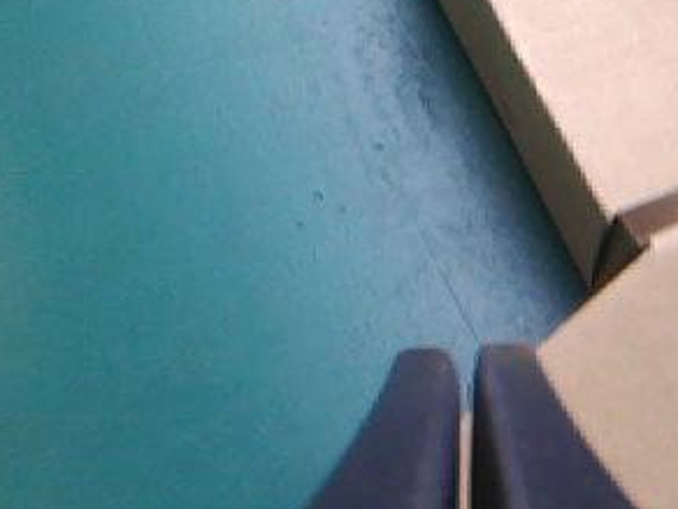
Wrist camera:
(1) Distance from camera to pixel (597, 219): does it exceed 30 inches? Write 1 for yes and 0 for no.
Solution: 0
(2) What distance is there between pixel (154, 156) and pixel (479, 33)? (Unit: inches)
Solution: 5.5
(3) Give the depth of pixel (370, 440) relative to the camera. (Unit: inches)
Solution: 3.8
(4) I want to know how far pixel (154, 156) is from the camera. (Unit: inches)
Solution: 17.9
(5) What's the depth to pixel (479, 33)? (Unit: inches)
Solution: 15.6
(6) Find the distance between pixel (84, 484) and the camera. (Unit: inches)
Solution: 16.7
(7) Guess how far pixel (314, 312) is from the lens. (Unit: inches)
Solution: 17.0
